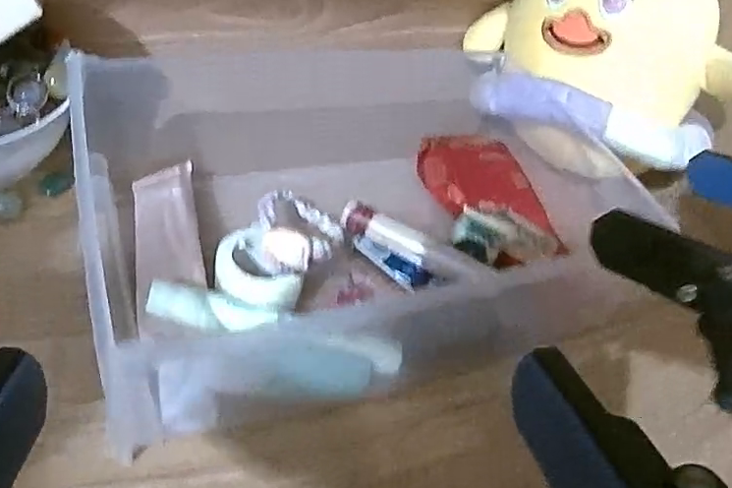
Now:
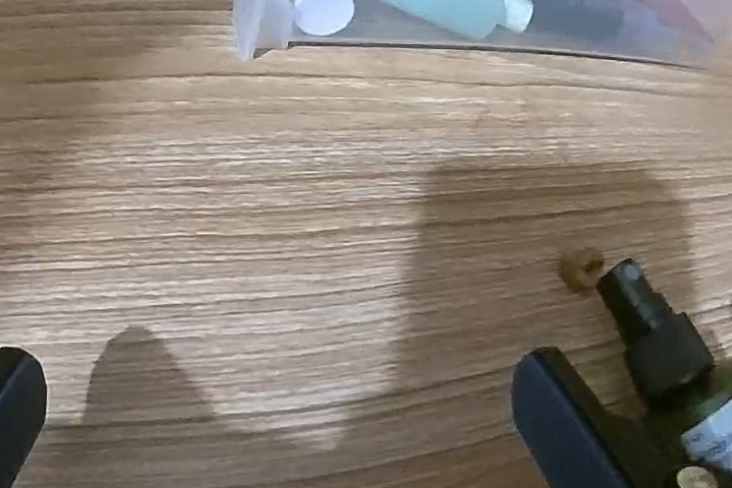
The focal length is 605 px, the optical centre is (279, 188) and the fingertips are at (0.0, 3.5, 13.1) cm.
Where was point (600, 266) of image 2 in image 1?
out of view
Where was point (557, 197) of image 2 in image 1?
out of view
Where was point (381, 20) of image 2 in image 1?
[249, 407]
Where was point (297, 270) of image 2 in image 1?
out of view
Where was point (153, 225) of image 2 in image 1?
out of view
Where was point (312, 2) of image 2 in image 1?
[177, 411]
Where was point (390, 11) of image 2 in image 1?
[256, 401]
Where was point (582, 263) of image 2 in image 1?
out of view
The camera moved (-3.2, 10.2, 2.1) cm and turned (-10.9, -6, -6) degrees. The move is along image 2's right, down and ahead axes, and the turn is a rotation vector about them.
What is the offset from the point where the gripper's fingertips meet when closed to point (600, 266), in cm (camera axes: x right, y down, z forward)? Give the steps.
Same point in image 1: out of view, so can't triangulate
Estimated depth ≈ 16.8 cm
Right of the camera ≈ 10.0 cm
Down from the camera ≈ 2.4 cm
From the fingertips = (right, down, depth) - fingertips = (10.0, 2.4, 16.8) - (0.0, 3.5, 13.1) = (10.0, -1.1, 3.7) cm
Is that point where the fingertips would close? no
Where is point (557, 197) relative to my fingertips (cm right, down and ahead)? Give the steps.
Same point in image 1: out of view, so can't triangulate
Estimated depth ≈ 19.0 cm
Right of the camera ≈ 9.4 cm
Down from the camera ≈ 0.3 cm
From the fingertips = (right, down, depth) - fingertips = (9.4, 0.3, 19.0) - (0.0, 3.5, 13.1) = (9.4, -3.2, 5.9) cm
Is that point where the fingertips would close? no
